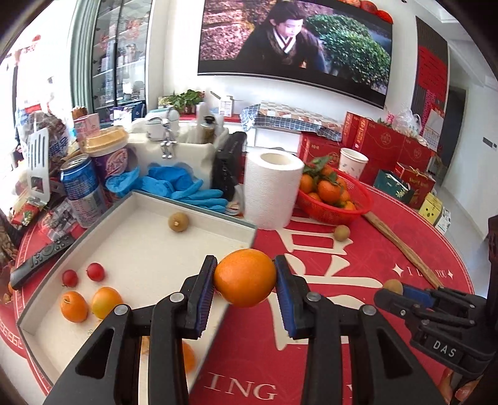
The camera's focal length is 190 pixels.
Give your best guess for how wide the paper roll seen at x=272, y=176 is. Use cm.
7.5

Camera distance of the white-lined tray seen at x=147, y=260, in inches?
8.3

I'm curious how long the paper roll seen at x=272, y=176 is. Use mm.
119

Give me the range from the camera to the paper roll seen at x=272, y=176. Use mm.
229

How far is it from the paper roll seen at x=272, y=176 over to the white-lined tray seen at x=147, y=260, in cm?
18.7

